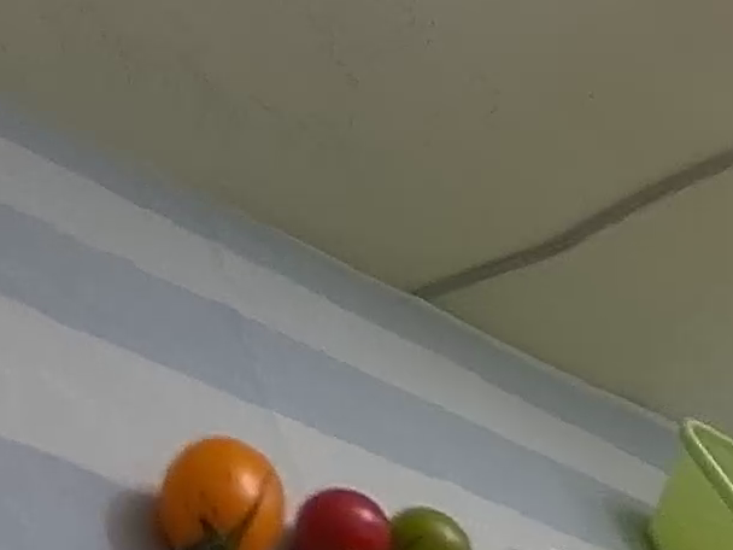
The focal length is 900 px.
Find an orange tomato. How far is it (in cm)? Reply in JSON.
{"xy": [222, 501], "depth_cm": 20.1}
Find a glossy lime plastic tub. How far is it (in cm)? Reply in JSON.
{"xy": [723, 528], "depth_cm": 37.0}
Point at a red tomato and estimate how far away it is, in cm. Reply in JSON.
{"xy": [342, 533], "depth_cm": 22.9}
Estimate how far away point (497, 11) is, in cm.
42.5
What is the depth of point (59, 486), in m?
0.203
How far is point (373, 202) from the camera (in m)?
0.477
